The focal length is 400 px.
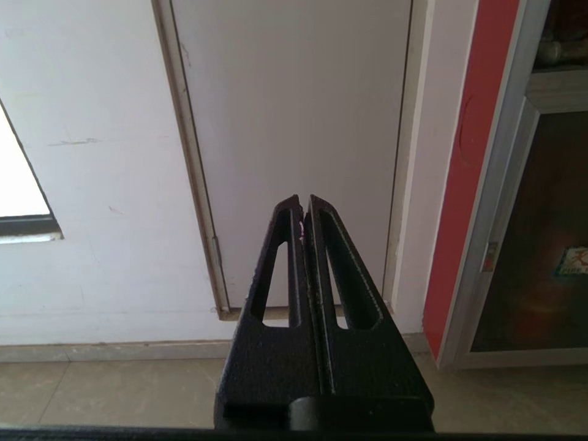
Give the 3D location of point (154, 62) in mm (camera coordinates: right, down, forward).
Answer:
(-310, -350, 865)

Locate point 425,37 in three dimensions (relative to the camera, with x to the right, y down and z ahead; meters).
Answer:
(0.278, -0.390, 0.870)

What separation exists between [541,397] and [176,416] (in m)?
1.11

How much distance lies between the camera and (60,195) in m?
1.05

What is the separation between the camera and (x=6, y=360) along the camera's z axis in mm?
1442

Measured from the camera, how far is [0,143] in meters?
1.05

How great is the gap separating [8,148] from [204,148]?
1.855 feet

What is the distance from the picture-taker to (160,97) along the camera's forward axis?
0.91 m

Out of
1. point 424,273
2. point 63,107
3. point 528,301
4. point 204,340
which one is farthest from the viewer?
point 204,340

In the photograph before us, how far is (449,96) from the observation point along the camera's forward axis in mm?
916

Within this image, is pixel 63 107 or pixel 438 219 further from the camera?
pixel 438 219

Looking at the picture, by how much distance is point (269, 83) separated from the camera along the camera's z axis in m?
0.93

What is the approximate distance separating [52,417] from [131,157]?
0.90 m

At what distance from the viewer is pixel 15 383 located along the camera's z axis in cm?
138.0

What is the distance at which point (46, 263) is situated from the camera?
3.902 ft

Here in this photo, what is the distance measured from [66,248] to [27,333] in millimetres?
485

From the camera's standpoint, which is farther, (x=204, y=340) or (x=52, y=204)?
(x=204, y=340)

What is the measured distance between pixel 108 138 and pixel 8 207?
1.625 feet

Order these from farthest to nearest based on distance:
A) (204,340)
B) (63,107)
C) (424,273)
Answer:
(204,340)
(424,273)
(63,107)

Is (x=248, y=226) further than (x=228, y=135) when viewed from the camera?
Yes

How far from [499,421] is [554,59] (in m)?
0.98

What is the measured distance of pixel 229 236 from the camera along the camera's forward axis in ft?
3.86

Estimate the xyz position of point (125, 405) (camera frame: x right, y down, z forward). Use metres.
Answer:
(-0.554, 0.607, 1.268)
